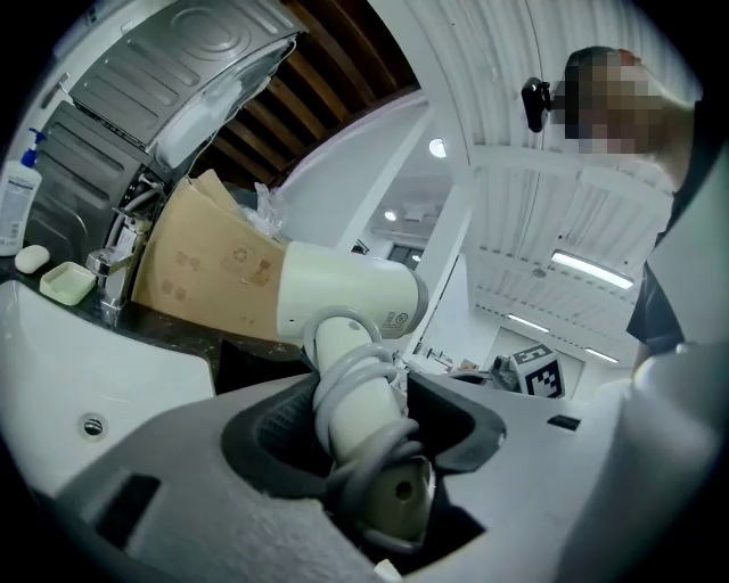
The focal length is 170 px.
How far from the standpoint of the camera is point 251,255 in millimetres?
342

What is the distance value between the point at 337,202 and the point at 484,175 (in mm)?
1763

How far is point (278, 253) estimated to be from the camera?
0.380 metres

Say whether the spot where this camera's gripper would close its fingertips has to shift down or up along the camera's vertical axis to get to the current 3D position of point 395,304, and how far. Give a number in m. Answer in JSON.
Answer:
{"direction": "up", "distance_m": 0.042}

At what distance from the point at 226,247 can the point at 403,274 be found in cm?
37.1

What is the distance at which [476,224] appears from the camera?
2191 mm

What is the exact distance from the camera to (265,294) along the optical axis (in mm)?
404

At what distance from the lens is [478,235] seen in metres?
2.349

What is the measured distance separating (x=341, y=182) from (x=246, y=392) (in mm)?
1244

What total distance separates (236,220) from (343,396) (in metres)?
0.387

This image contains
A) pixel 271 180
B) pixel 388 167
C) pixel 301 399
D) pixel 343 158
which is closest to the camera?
pixel 301 399

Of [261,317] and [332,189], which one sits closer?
[261,317]

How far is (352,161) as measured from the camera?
3.617 ft

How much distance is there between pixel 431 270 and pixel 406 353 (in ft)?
2.391

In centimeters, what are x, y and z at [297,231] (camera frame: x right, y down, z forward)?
(-44.2, -39.0, 109.2)

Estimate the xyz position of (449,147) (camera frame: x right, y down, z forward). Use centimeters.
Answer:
(76.9, -126.5, 117.5)

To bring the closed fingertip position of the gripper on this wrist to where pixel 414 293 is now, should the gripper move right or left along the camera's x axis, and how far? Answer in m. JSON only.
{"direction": "right", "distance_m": 0.033}

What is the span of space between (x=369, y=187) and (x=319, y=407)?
38.30 inches

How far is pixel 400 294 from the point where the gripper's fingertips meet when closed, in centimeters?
5.6

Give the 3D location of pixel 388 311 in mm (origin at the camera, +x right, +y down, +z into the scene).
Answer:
(19, 17, 127)

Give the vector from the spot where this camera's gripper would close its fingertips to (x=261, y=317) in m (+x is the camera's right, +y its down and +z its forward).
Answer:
(-0.283, 0.023, 0.313)

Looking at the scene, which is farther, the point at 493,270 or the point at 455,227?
the point at 493,270

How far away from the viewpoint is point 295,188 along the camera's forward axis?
157.9 centimetres

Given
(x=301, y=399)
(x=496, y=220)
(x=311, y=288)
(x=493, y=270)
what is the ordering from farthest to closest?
(x=493, y=270) → (x=496, y=220) → (x=311, y=288) → (x=301, y=399)

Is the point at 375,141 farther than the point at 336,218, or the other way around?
the point at 375,141

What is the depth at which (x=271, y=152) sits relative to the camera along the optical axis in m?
1.387

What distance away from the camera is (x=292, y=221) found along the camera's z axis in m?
1.231
